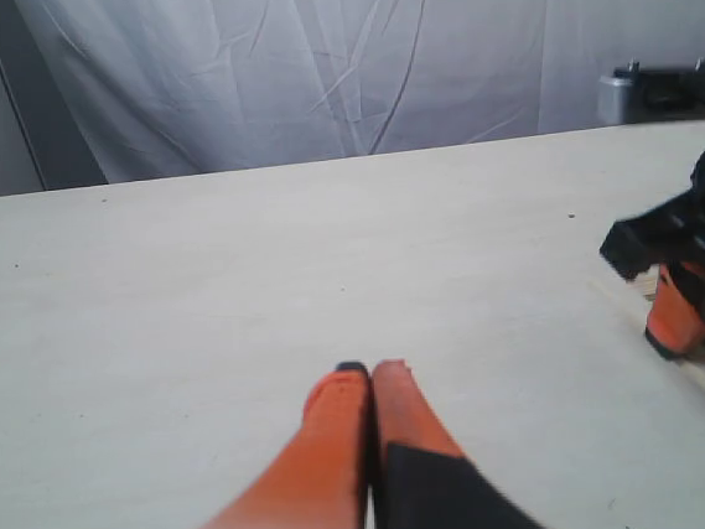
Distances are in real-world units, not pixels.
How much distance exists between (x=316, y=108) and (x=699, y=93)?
0.578m

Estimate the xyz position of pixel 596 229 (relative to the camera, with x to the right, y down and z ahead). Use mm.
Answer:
(208, -30, 517)

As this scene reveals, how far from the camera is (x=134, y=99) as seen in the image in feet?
2.589

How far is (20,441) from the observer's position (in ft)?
1.193

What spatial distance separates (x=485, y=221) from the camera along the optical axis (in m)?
0.542

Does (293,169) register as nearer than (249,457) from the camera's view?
No

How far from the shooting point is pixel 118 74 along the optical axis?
30.18 inches

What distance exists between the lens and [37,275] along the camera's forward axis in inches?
20.30

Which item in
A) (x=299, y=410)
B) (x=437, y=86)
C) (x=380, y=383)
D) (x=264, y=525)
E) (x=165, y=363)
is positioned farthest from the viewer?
(x=437, y=86)

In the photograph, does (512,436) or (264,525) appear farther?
(512,436)

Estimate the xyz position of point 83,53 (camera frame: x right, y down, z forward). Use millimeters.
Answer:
(-333, -262, 763)

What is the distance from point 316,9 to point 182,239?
0.347 metres

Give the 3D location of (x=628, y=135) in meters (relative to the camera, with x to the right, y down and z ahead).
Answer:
(0.313, -0.146, 0.683)

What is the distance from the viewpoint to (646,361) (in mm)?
380

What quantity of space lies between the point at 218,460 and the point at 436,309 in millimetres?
181

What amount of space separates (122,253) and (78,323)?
0.321 feet

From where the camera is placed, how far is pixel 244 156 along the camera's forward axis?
0.827 m

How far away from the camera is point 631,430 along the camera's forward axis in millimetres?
337

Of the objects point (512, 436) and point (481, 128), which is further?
point (481, 128)

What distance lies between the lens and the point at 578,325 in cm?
41.3

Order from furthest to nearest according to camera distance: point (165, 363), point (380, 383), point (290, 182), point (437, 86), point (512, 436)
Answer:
point (437, 86) > point (290, 182) > point (165, 363) > point (512, 436) > point (380, 383)

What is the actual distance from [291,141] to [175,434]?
0.527 m

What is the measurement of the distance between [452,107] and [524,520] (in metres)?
0.780
